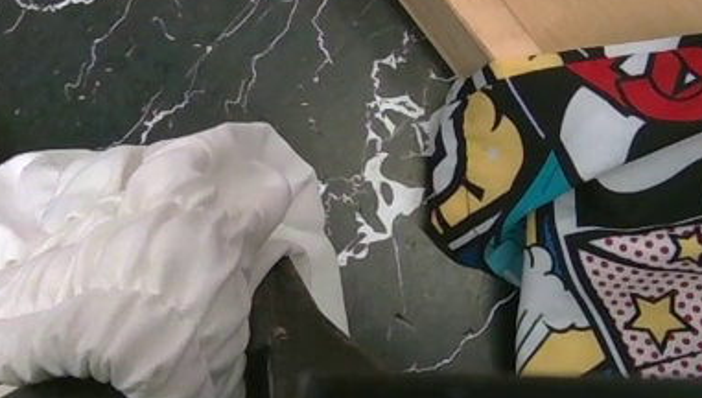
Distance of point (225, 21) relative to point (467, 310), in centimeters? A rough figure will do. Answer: About 16 centimeters.
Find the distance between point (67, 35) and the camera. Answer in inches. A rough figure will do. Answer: About 13 inches.
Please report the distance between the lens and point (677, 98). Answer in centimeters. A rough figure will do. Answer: About 27 centimeters.
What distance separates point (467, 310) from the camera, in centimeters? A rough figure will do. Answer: About 33 centimeters.
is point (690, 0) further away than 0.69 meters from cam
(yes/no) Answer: No.
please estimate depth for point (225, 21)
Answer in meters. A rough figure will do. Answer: About 0.34 meters.
